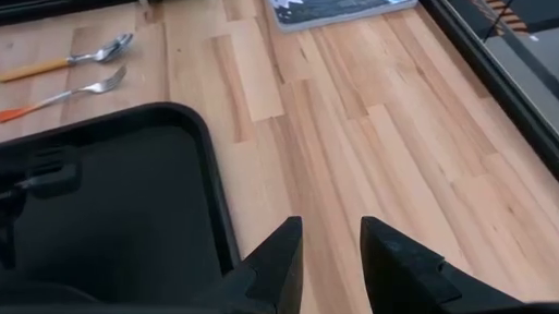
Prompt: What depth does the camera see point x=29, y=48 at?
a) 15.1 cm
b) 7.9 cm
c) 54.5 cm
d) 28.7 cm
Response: c

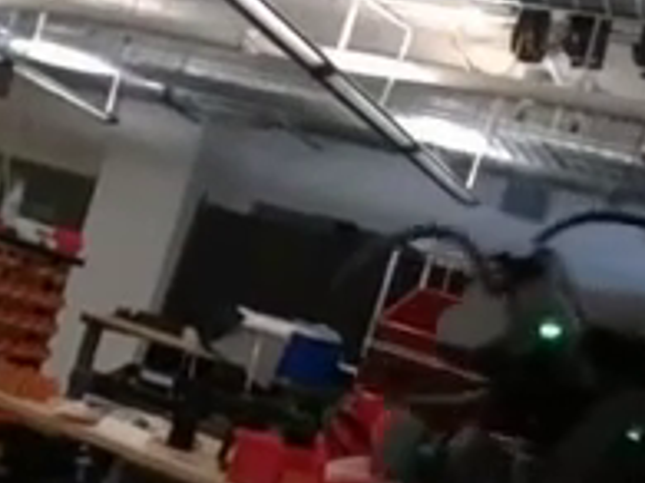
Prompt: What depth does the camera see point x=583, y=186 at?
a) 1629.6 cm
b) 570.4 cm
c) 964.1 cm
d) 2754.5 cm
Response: b

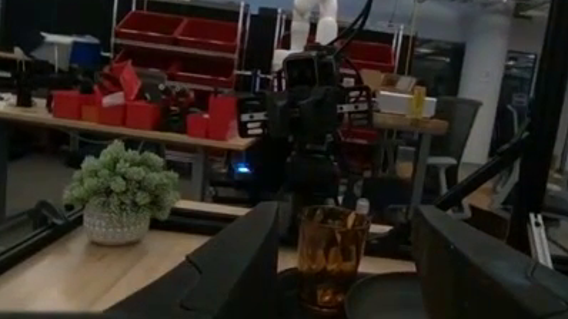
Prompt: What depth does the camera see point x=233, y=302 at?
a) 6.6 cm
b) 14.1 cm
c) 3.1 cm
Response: a

